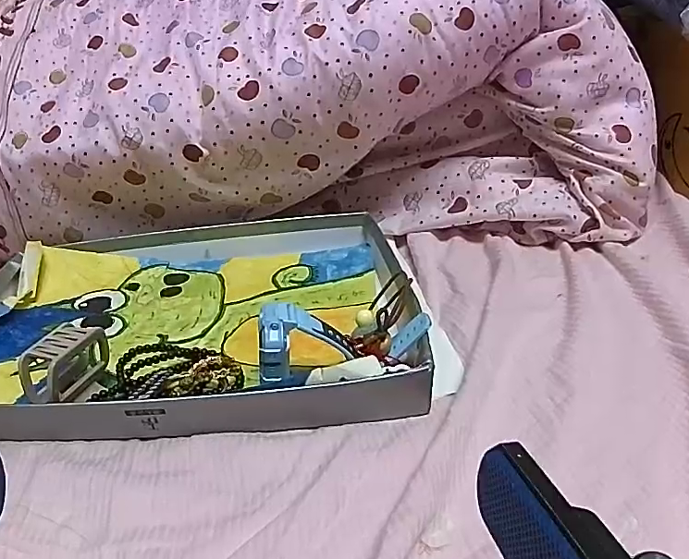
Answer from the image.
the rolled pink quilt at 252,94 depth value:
45.3 centimetres.
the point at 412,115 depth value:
49.4 centimetres.
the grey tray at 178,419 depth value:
30.1 centimetres.
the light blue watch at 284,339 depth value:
31.6 centimetres.
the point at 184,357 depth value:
38.1 centimetres.
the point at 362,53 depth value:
44.0 centimetres.
